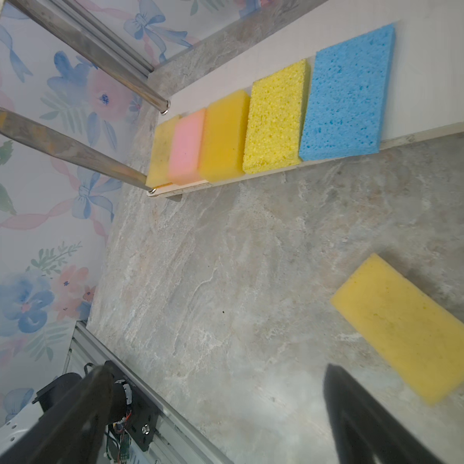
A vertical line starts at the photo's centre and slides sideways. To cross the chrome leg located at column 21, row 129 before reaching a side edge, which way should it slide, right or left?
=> left
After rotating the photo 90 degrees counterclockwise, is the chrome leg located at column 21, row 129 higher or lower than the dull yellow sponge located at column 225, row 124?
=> lower
